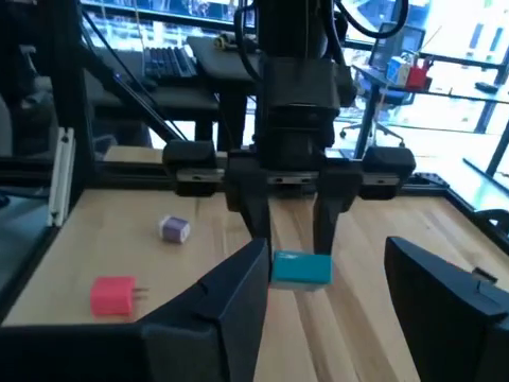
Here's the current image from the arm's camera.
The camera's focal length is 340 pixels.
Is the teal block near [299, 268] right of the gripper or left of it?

left

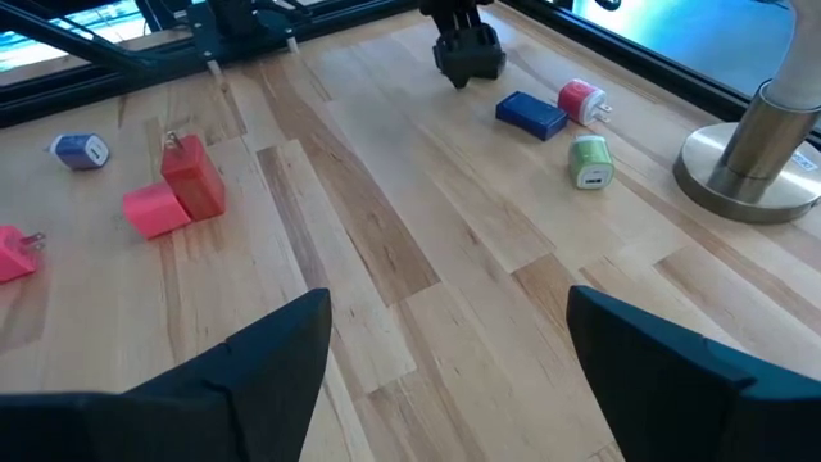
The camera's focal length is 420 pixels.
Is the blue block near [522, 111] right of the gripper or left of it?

right

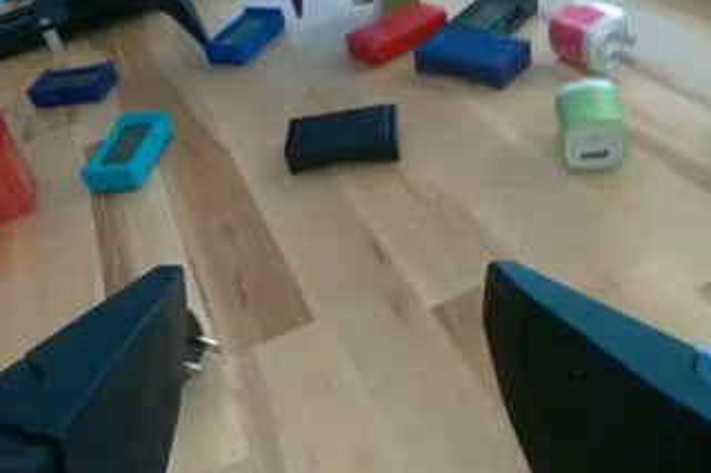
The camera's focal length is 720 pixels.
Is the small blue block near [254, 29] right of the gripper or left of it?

left

